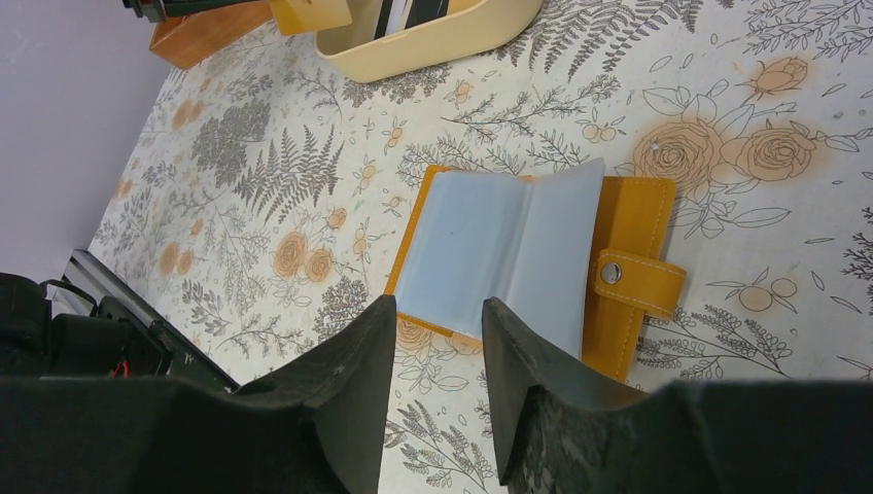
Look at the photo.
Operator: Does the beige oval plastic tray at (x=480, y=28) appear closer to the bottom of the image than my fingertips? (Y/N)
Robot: N.
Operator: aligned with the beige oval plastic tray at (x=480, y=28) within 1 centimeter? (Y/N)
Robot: N
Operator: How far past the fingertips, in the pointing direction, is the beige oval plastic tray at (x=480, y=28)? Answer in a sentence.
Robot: To be level with the beige oval plastic tray at (x=480, y=28), the gripper must still advance 8.4 inches.
